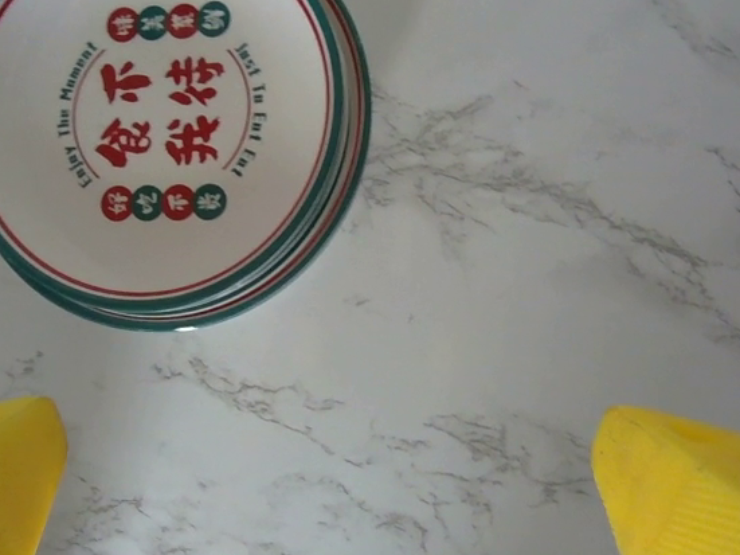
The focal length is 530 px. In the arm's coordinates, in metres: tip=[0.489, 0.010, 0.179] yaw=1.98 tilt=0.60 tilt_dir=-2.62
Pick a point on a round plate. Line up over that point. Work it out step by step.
Round plate: pixel (159, 155)
Going straight down, the gripper lands at: (356, 352)
Offset right in the picture ≈ -0.090 m
Offset up in the picture ≈ 0.091 m
Picture right, in the arm's axes = (cos(yaw), sin(yaw)) = (cos(1.98), sin(1.98)) = (-0.398, 0.917)
Picture up, in the arm's axes = (-sin(yaw), cos(yaw)) = (-0.917, -0.398)
Move = offset right × picture right + offset up × picture up = -0.090 × (-0.398, 0.917) + 0.091 × (-0.917, -0.398) = (-0.048, -0.119) m
Target = tip + move = (0.489, 0.010) + (-0.048, -0.119) = (0.441, -0.109) m
Distance to move = √((-0.048)² + (-0.119)²) = 0.128 m
Lined up before moving (within 0.02 m)? 0.128 ≥ 0.02, so no
